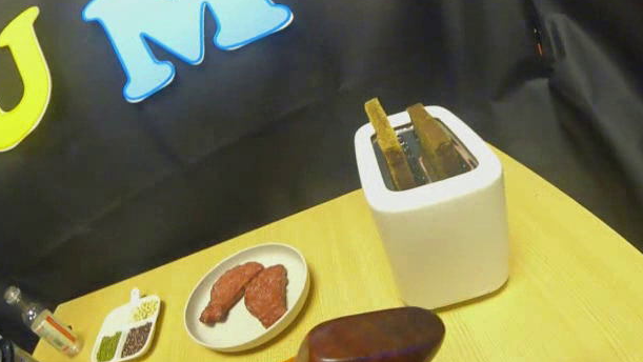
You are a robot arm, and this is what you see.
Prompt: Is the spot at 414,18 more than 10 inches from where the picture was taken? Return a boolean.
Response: True

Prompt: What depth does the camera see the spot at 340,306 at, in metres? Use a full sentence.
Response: The spot at 340,306 is at a depth of 0.390 metres.

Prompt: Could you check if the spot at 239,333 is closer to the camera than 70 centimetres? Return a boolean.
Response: True

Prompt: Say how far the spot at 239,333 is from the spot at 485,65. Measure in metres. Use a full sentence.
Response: A straight line from the spot at 239,333 to the spot at 485,65 would be 0.803 metres long.

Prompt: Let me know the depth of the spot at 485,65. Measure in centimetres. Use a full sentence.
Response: The estimated depth of the spot at 485,65 from the camera is 69.2 centimetres.

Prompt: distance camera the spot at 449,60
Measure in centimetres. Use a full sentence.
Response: From the lens, the spot at 449,60 is about 70.3 centimetres away.

